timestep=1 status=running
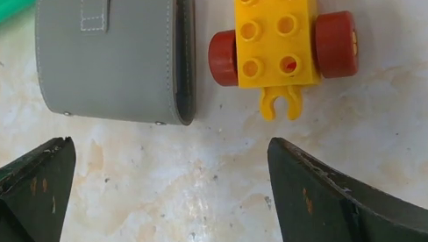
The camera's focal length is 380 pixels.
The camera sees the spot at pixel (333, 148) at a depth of 18 cm.
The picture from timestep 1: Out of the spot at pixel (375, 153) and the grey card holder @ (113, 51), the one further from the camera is the grey card holder @ (113, 51).
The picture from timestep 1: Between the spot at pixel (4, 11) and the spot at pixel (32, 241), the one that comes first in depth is the spot at pixel (32, 241).
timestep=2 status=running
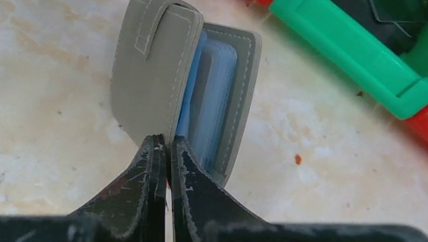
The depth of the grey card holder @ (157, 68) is 15 cm.
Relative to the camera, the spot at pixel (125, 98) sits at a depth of 18 cm.
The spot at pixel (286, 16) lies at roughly 26 cm from the camera.
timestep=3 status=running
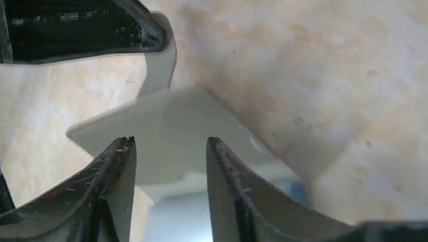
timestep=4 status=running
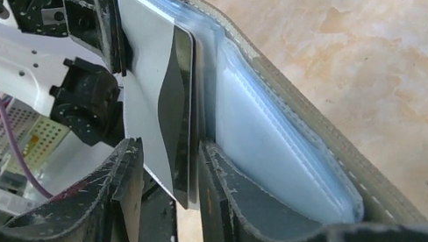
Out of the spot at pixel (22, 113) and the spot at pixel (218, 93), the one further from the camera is the spot at pixel (22, 113).
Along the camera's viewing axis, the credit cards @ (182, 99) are 14 cm out.
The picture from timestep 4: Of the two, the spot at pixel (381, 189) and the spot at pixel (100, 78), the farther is the spot at pixel (100, 78).
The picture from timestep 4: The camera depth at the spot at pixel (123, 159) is 11 cm.
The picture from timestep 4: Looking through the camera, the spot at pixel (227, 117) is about 13 cm away.
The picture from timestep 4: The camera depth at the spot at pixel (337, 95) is 32 cm.
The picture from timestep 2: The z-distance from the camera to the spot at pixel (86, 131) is 23 cm.
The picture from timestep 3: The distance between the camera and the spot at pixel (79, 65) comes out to 33 cm.
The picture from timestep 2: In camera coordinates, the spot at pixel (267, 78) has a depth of 28 cm.
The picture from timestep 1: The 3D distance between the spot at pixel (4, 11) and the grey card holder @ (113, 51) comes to 10 cm.
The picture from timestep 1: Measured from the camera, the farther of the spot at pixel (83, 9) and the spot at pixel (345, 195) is the spot at pixel (83, 9).
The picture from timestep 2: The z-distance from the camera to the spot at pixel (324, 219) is 26 cm.
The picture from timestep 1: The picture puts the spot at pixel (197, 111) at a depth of 21 cm.
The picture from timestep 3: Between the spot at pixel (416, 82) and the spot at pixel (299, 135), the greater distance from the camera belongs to the spot at pixel (299, 135).
